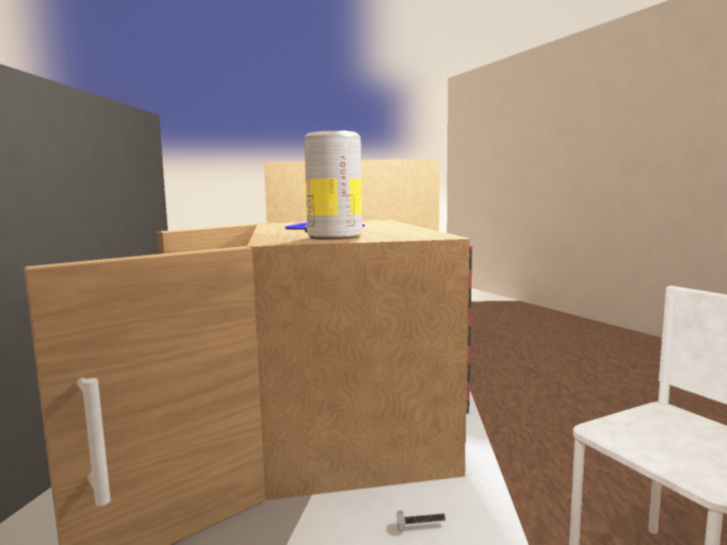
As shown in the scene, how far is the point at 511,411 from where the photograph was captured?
8.782 ft

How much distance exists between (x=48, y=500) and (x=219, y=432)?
24.0cm

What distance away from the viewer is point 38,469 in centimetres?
103.5

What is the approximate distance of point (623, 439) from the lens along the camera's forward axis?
1.426 metres

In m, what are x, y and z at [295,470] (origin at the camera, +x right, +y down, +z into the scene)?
(-0.077, 0.225, 0.571)

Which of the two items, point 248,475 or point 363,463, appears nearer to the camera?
point 248,475

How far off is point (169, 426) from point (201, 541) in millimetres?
126

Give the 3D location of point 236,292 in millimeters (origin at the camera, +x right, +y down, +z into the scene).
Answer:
(-129, 20, 514)

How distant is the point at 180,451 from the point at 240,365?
0.099 metres

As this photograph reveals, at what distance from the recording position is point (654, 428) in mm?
1487

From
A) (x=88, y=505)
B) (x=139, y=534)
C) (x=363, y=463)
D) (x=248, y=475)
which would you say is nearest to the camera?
(x=88, y=505)

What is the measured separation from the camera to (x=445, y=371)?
0.584 metres

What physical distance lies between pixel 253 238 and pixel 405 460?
32.3 centimetres

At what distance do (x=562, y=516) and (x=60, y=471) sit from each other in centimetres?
183.5

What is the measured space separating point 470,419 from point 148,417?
1.557 ft

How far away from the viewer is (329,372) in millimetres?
560

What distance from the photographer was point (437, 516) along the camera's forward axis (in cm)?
51.8

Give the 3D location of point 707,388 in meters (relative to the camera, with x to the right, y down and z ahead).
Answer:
(1.036, 0.349, 1.520)

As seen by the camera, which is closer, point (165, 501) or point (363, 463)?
point (165, 501)

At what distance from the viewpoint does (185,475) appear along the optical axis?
1.637 ft

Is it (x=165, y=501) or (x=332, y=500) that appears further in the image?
(x=332, y=500)

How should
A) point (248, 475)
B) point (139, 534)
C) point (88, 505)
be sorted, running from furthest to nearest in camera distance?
point (248, 475), point (139, 534), point (88, 505)

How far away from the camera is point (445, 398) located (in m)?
0.590
